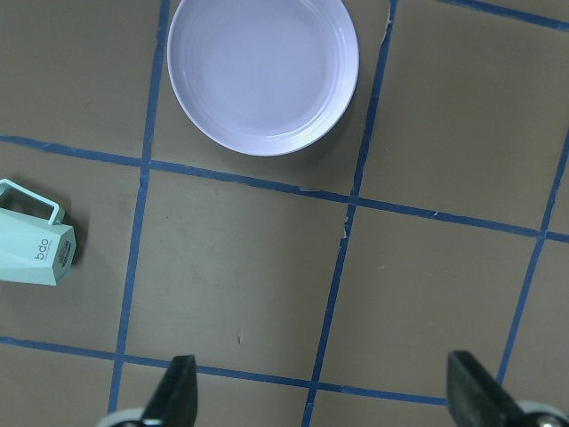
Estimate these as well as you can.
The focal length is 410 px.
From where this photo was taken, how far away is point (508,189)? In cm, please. Roughly 49.5 centimetres from the viewpoint.
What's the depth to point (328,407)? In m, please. The camera is 0.528 metres from point (328,407).
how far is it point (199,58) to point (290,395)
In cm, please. ~41.6 centimetres
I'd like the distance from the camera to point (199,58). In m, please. Around 0.442 metres.
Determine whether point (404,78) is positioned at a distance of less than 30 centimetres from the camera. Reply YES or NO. NO
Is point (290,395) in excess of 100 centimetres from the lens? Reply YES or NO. NO
